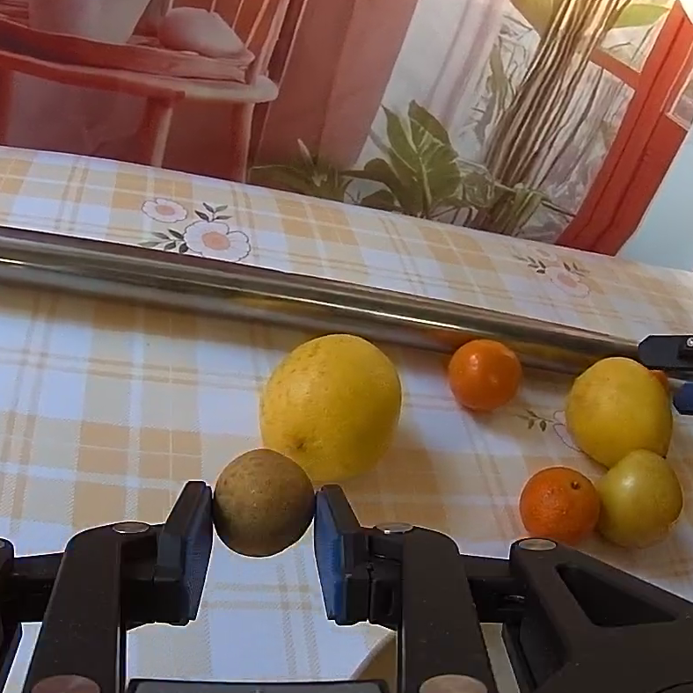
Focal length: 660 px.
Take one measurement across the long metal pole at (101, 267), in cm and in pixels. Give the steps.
Actual size ≈ 2.6 cm
Endpoints: (97, 297), (106, 241)
Size in pixels = sqrt((106 - 97)^2 + (297 - 241)^2) = 57 px
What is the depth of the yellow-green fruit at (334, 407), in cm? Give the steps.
Actual size ≈ 5.3 cm
Endpoints: (279, 364), (387, 448)
Size in pixels = sqrt((387 - 279)^2 + (448 - 364)^2) = 137 px
Distance = focal length * actual size / size in pixels = 660 * 5.3 / 137 = 25.5 cm
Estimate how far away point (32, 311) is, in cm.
29.4
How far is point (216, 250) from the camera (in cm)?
36.8
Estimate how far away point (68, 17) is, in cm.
60.2
